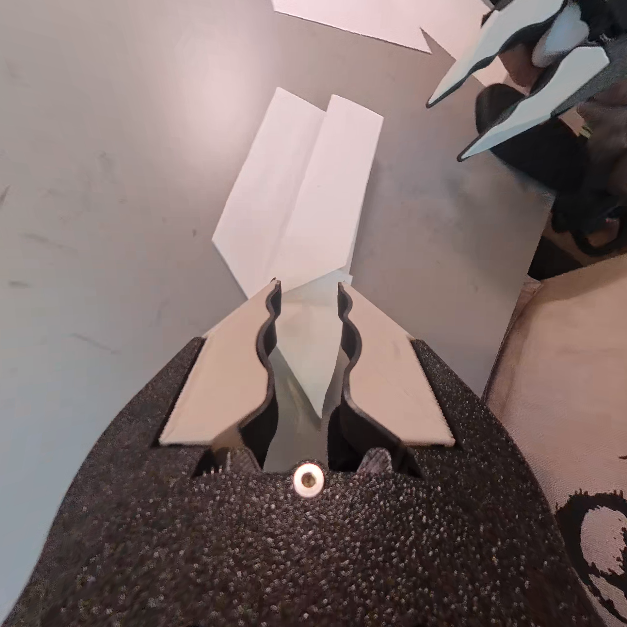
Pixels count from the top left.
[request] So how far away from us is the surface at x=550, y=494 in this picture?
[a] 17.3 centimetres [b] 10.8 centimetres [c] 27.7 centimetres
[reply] a
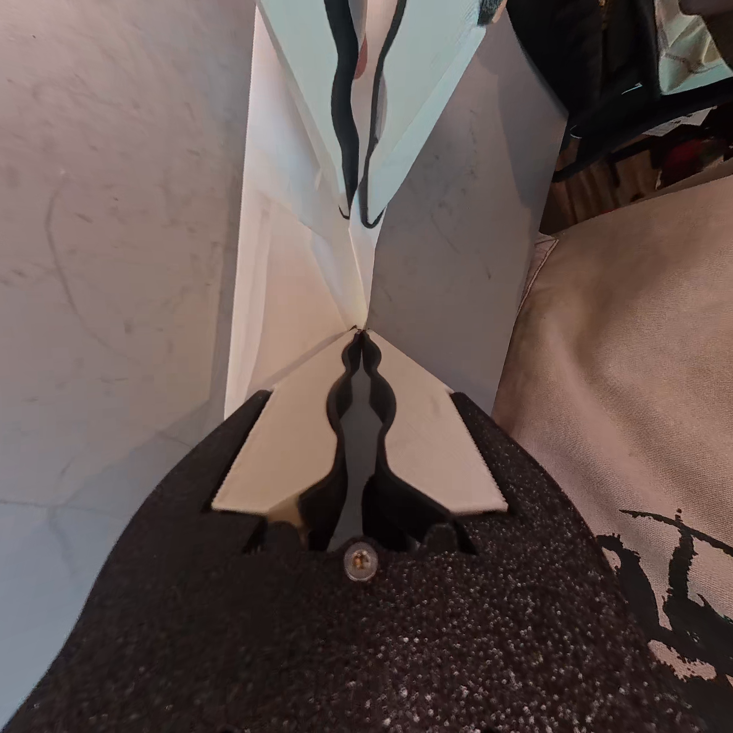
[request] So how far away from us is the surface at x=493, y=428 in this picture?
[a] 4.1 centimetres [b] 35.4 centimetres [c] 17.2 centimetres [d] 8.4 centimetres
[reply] d
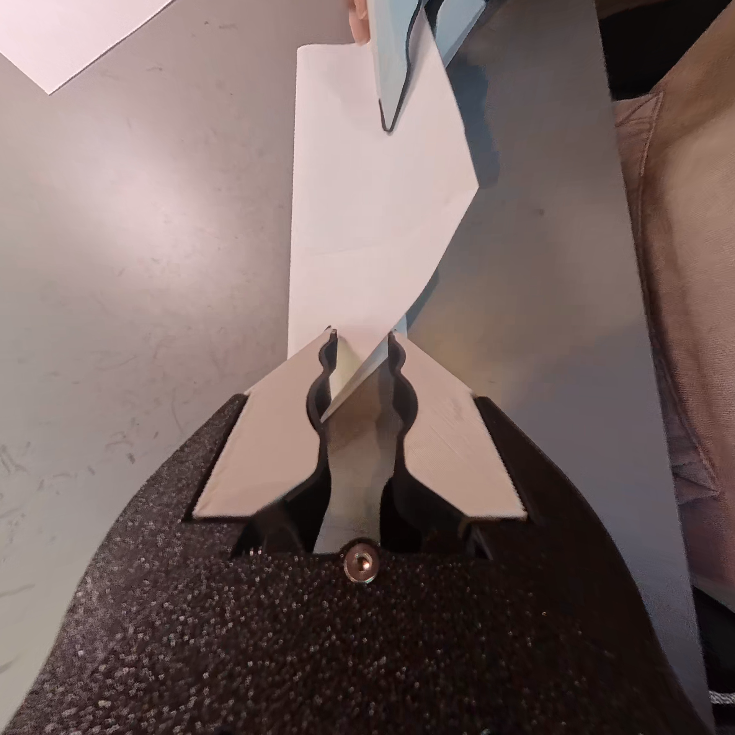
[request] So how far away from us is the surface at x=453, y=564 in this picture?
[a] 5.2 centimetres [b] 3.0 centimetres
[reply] a
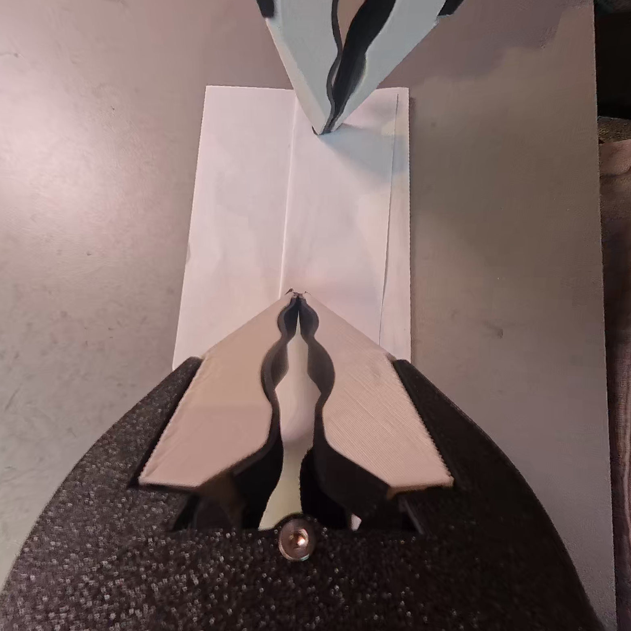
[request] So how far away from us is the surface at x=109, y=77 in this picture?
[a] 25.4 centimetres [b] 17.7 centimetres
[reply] b
